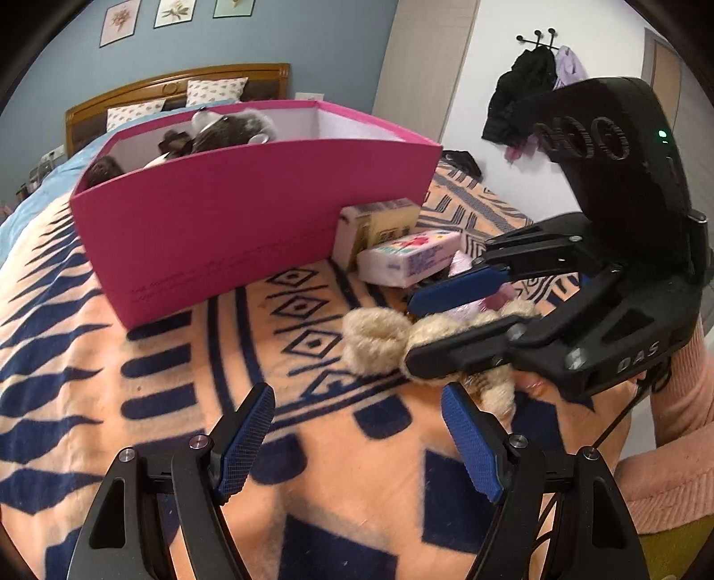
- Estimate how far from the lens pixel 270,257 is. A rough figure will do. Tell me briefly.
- 19 cm from the camera.
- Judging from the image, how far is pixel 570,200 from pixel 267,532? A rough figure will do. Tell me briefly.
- Approximately 160 cm.
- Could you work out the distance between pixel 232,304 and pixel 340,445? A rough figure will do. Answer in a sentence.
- That's roughly 12 cm.
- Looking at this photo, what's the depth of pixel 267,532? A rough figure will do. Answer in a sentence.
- The camera is 9 cm from pixel 267,532.
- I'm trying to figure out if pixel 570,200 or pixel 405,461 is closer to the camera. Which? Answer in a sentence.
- It looks like pixel 405,461 is nearer.
